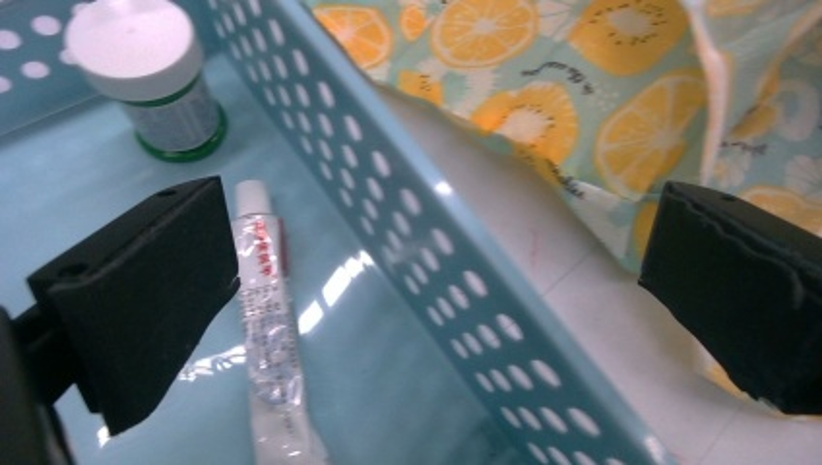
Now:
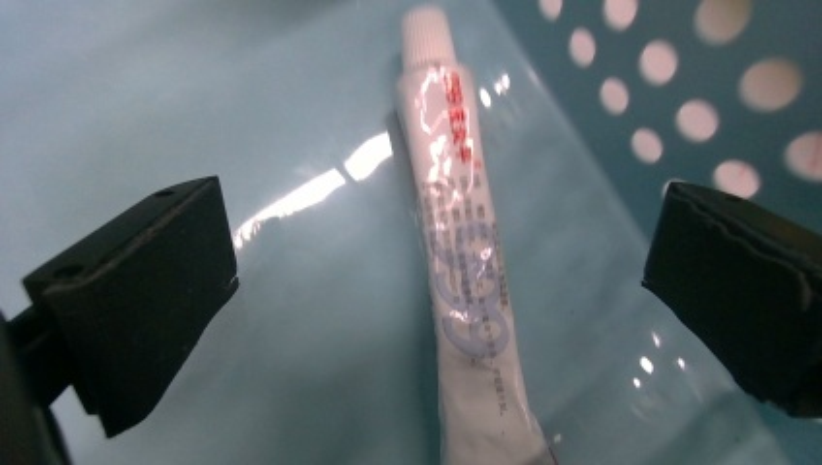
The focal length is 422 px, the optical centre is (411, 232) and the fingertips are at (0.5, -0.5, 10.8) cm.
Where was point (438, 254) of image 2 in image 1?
[248, 336]
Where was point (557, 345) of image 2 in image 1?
[354, 397]
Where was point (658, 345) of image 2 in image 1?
[431, 391]
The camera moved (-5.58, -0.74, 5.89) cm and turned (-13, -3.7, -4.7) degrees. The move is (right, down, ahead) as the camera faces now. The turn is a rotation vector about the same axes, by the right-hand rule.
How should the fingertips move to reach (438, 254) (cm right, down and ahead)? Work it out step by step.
Match in image 1: (248, 336)
Lens distortion: small
Without the rotation = (248, 336) rotated by (13, 3.7, 4.7) degrees = (279, 225)
Parallax in x = 279 - 438 = -159 px
Pixels from centre = 279 - 411 = -132 px
Depth = (focal length × move right - pixels from centre × move ahead) / parallax = (422 × (-5.58) - (-132) × 5.89) / (-159) = (-2354.76 - (-777.48)) / (-159) = -1577.28 / (-159) = 9.9 cm
Right of the camera = (x - centre x) × depth / focal length = (438 - 411) × 9.9 / 422 = 0.6 cm
Down from the camera = (y - centre y) × depth / focal length = (254 - 232) × 9.9 / 422 = 0.5 cm
Offset = (right, down, depth) - fingertips = (0.6, 0.5, 9.9) - (0.5, -0.5, 10.8) = (0.1, 1.0, -0.9) cm
Is that point where the fingertips would close? yes
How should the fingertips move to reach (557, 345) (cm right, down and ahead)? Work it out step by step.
Match in image 1: (354, 397)
Lens distortion: small
Without the rotation = (354, 397) rotated by (13, 3.7, 4.7) degrees = (375, 290)
Parallax in x = 375 - 557 = -182 px
Pixels from centre = 375 - 411 = -36 px
Depth = (focal length × move right - pixels from centre × move ahead) / parallax = (422 × (-5.58) - (-36) × 5.89) / (-182) = (-2354.76 - (-212.04)) / (-182) = -2142.72 / (-182) = 11.8 cm
Right of the camera = (x - centre x) × depth / focal length = (557 - 411) × 11.8 / 422 = 4.1 cm
Down from the camera = (y - centre y) × depth / focal length = (345 - 232) × 11.8 / 422 = 3.2 cm
Offset = (right, down, depth) - fingertips = (4.1, 3.2, 11.8) - (0.5, -0.5, 10.8) = (3.6, 3.7, 1.0) cm
Is that point where the fingertips would close? no
